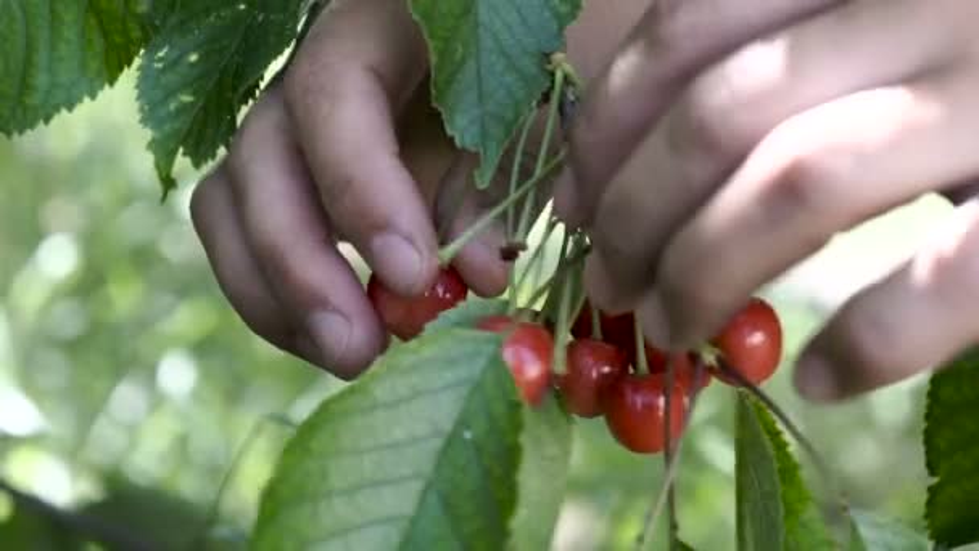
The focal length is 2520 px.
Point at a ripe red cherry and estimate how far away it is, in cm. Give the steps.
Pixel: (416, 306)
Edges: (377, 313), (467, 289)
Size in pixels = sqrt((467 - 377)^2 + (313 - 289)^2) = 93 px
Actual size ≈ 2.0 cm
Depth = focal length * actual size / size in pixels = 2520 * 2.0 / 93 = 54.2 cm
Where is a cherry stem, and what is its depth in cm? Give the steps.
Pixel: (543, 150)
Edges: (520, 240), (562, 71)
Size in pixels = sqrt((562 - 520)^2 + (240 - 71)^2) = 174 px
Actual size ≈ 3.4 cm
Depth = focal length * actual size / size in pixels = 2520 * 3.4 / 174 = 49.2 cm
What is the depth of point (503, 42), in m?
0.492
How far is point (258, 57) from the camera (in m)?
0.553
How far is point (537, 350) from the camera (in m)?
0.467
